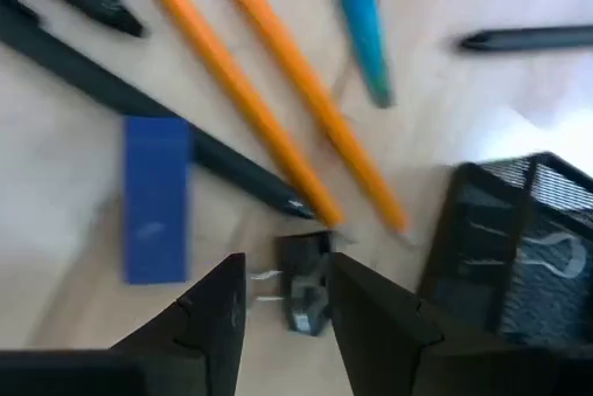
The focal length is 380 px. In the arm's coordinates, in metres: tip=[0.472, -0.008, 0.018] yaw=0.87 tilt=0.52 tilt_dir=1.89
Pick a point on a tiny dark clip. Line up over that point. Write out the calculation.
Tiny dark clip: at (304, 286)
Where the gripper would land: (268, 268)
Error right in the picture ≈ 0.009 m
Error up in the picture ≈ -0.006 m
Picture right, in the arm's axes = (cos(yaw), sin(yaw)) = (cos(0.87), sin(0.87)) = (0.645, 0.764)
Picture up, in the arm's axes = (-sin(yaw), cos(yaw)) = (-0.764, 0.645)
Move = error right × picture right + error up × picture up = 0.009 × (0.645, 0.764) + (-0.006) × (-0.764, 0.645) = (0.010, 0.003) m
Target = tip + move = (0.472, -0.008) + (0.010, 0.003) = (0.482, -0.005) m
Length of the move = √(0.010² + 0.003²) = 0.010 m
Lined up to begin with (within 0.02 m)? 0.010 < 0.02, so yes
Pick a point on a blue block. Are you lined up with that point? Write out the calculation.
Blue block: at (155, 200)
Where the gripper would land: (268, 268)
Error right in the picture ≈ -0.040 m
Error up in the picture ≈ 0.021 m
Picture right, in the arm's axes = (cos(yaw), sin(yaw)) = (cos(0.87), sin(0.87)) = (0.645, 0.764)
Picture up, in the arm's axes = (-sin(yaw), cos(yaw)) = (-0.764, 0.645)
Move = error right × picture right + error up × picture up = -0.040 × (0.645, 0.764) + 0.021 × (-0.764, 0.645) = (-0.042, -0.017) m
Target = tip + move = (0.472, -0.008) + (-0.042, -0.017) = (0.430, -0.025) m
Length of the move = √((-0.042)² + (-0.017)²) = 0.045 m
Lined up (within 0.02 m)? 0.045 ≥ 0.02, so no
